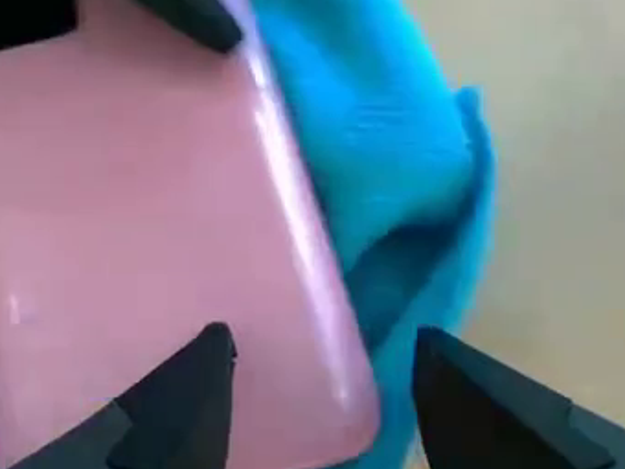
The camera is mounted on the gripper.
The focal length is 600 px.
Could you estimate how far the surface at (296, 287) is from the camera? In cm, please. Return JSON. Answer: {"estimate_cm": 11.1}
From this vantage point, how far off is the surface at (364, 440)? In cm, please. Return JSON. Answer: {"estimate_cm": 10.7}
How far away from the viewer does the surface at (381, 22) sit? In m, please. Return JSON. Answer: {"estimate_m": 0.132}
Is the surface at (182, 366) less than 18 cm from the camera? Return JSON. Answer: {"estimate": true}
